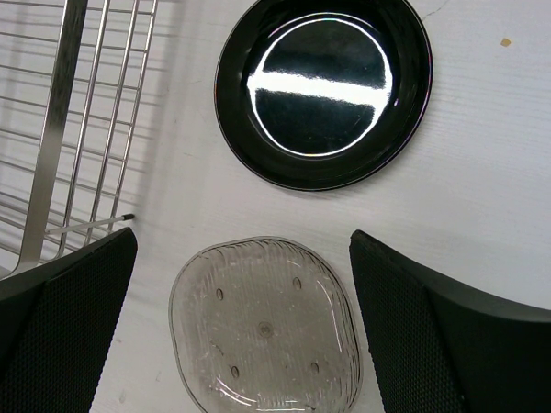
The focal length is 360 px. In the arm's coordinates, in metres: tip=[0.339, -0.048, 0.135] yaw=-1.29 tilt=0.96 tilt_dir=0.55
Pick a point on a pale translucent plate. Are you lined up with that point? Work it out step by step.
Pale translucent plate: at (264, 335)
Spot straight below the gripper: (308, 225)
Gap right in the picture ≈ -0.035 m
Gap up in the picture ≈ -0.087 m
Picture right, in the arm's axes = (cos(yaw), sin(yaw)) = (cos(-1.29), sin(-1.29)) = (0.277, -0.961)
Picture up, in the arm's axes = (-sin(yaw), cos(yaw)) = (0.961, 0.277)
Move = gap right × picture right + gap up × picture up = -0.035 × (0.277, -0.961) + (-0.087) × (0.961, 0.277) = (-0.093, 0.010) m
Target = tip + move = (0.339, -0.048) + (-0.093, 0.010) = (0.246, -0.038) m
Distance to move = √((-0.093)² + 0.010²) = 0.094 m
Lined up (within 0.02 m)? 0.094 ≥ 0.02, so no
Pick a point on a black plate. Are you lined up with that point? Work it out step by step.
Black plate: at (325, 72)
Spot straight below the gripper: (308, 225)
Gap right in the picture ≈ 0.014 m
Gap up in the picture ≈ 0.107 m
Picture right, in the arm's axes = (cos(yaw), sin(yaw)) = (cos(-1.29), sin(-1.29)) = (0.277, -0.961)
Picture up, in the arm's axes = (-sin(yaw), cos(yaw)) = (0.961, 0.277)
Move = gap right × picture right + gap up × picture up = 0.014 × (0.277, -0.961) + 0.107 × (0.961, 0.277) = (0.107, 0.016) m
Target = tip + move = (0.339, -0.048) + (0.107, 0.016) = (0.446, -0.032) m
Distance to move = √(0.107² + 0.016²) = 0.108 m
Lined up (within 0.02 m)? 0.108 ≥ 0.02, so no
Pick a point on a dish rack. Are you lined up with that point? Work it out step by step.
Dish rack: at (76, 14)
Spot straight below the gripper: (308, 225)
Gap right in the picture ≈ -0.111 m
Gap up in the picture ≈ 0.123 m
Picture right, in the arm's axes = (cos(yaw), sin(yaw)) = (cos(-1.29), sin(-1.29)) = (0.277, -0.961)
Picture up, in the arm's axes = (-sin(yaw), cos(yaw)) = (0.961, 0.277)
Move = gap right × picture right + gap up × picture up = -0.111 × (0.277, -0.961) + 0.123 × (0.961, 0.277) = (0.087, 0.141) m
Target = tip + move = (0.339, -0.048) + (0.087, 0.141) = (0.426, 0.093) m
Distance to move = √(0.087² + 0.141²) = 0.166 m
Lined up (within 0.02 m)? 0.166 ≥ 0.02, so no
